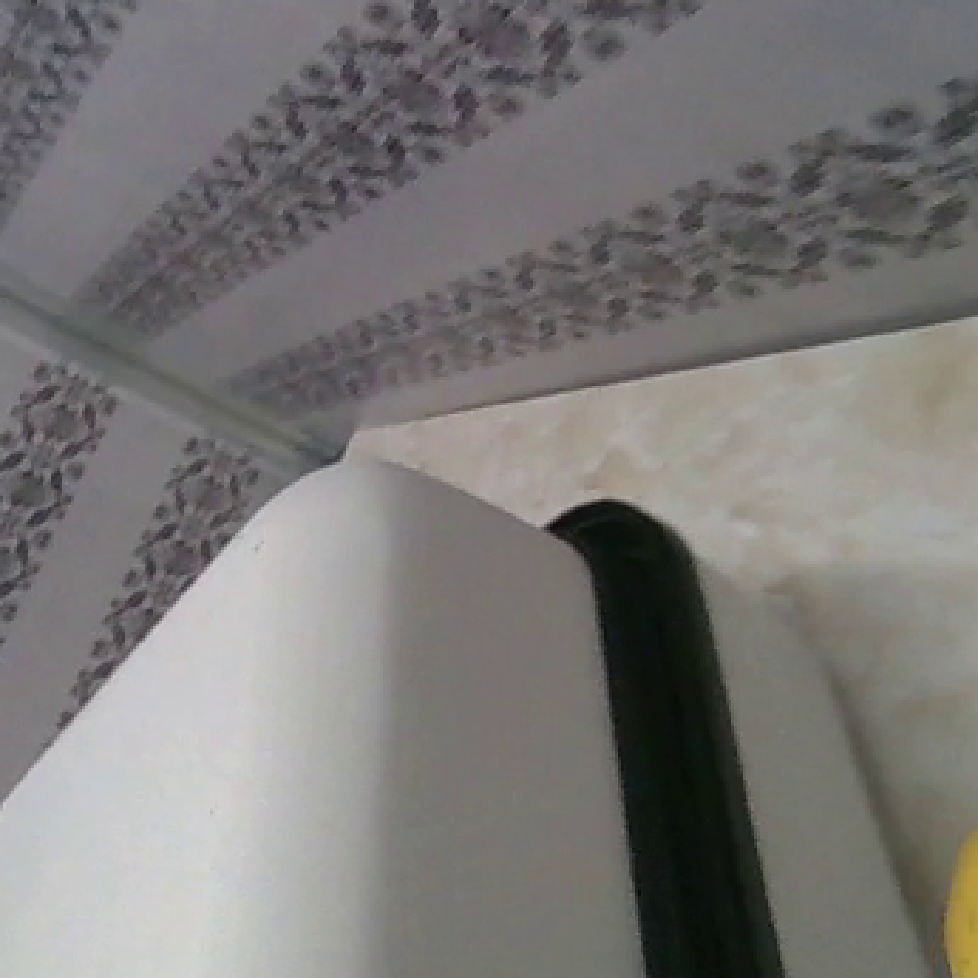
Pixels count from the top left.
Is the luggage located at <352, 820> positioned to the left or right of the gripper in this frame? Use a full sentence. From the hand's current position, the luggage located at <352, 820> is to the left.
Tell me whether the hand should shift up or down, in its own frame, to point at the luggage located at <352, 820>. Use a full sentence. For pointing at the luggage located at <352, 820>, the required vertical shift in the gripper frame is down.
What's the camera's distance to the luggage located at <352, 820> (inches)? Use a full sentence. Measured from the camera, the luggage located at <352, 820> is 8.9 in away.
